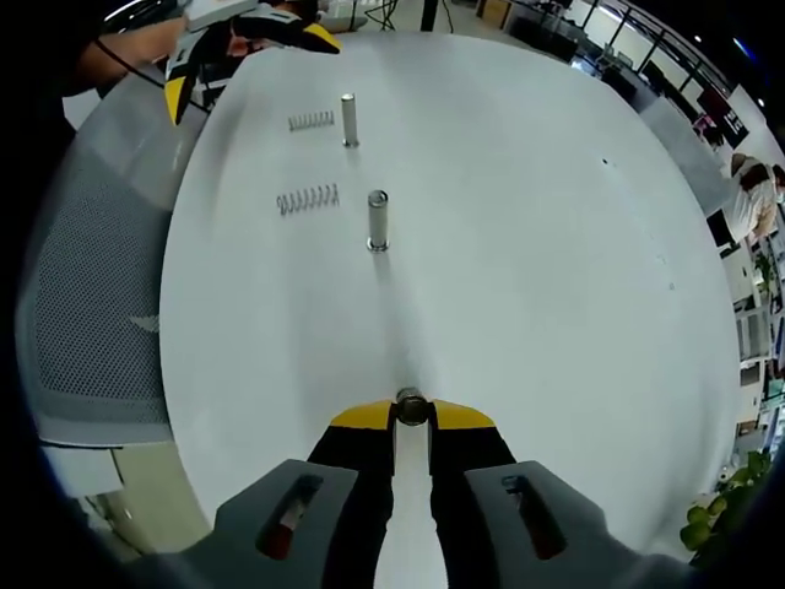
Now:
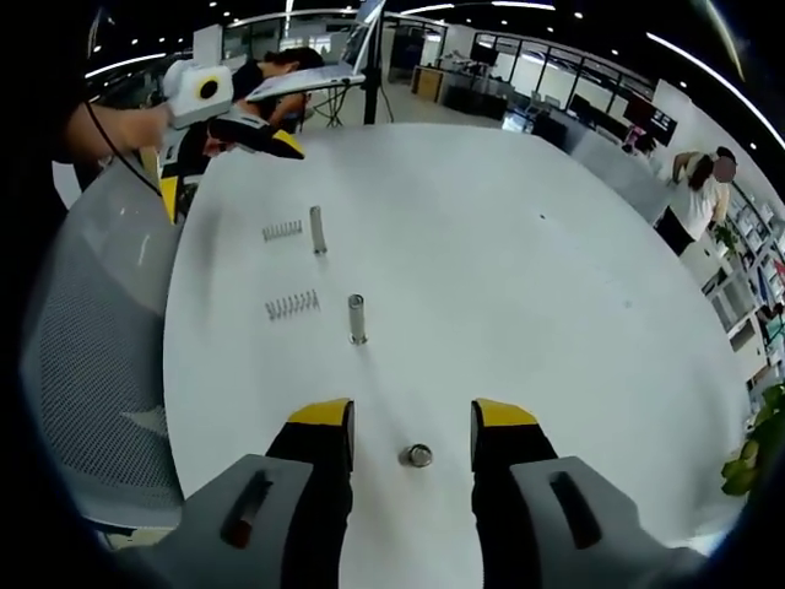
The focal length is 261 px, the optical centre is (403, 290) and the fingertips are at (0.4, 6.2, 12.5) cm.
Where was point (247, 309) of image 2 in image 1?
[258, 203]
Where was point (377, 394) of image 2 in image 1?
[390, 315]
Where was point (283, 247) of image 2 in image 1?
[310, 137]
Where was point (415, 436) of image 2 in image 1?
[422, 375]
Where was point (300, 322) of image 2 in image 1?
[314, 218]
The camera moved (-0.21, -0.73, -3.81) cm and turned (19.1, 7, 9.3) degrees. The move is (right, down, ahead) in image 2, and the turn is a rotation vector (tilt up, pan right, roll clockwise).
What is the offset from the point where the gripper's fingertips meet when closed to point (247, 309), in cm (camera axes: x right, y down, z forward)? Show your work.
Same point in image 1: (258, 203)
Lens distortion: significant, but it mostly cancels in the depth
With the camera's turn undone = (258, 203) rotated by (-19.1, -7, -9.3) degrees = (214, 317)
Parallax in x = 214 - 247 = -33 px
Pixels from centre = 214 - 403 = -189 px
Depth = (focal length × move right - pixels from centre × move ahead) / parallax = (261 × (-0.21) - (-189) × (-3.81)) / (-33) = (-54.81 - 720.09) / (-33) = -774.9 / (-33) = 23.5 cm
Right of the camera ≈ -16.3 cm
Down from the camera ≈ 2.0 cm
Offset = (right, down, depth) - fingertips = (-16.3, 2.0, 23.5) - (0.4, 6.2, 12.5) = (-16.7, -4.2, 11.0) cm
Between the fingers? no
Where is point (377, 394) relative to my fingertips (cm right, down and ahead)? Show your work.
Same point in image 1: (390, 315)
Lens distortion: too large to triangulate
Depth by eye ≈ 20.1 cm
Right of the camera ≈ -2.2 cm
Down from the camera ≈ 8.6 cm
Offset = (right, down, depth) - fingertips = (-2.2, 8.6, 20.1) - (0.4, 6.2, 12.5) = (-2.6, 2.4, 7.6) cm
Between the fingers? no
